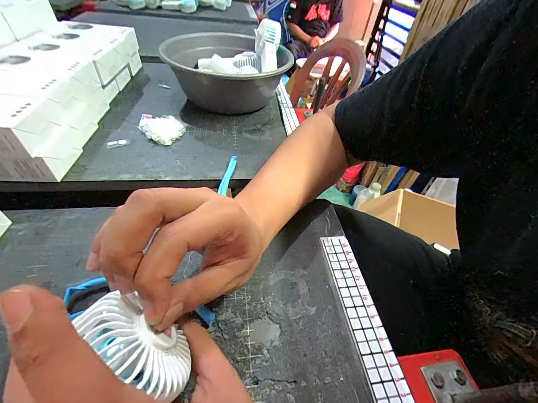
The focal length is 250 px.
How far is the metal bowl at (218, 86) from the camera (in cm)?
50.5
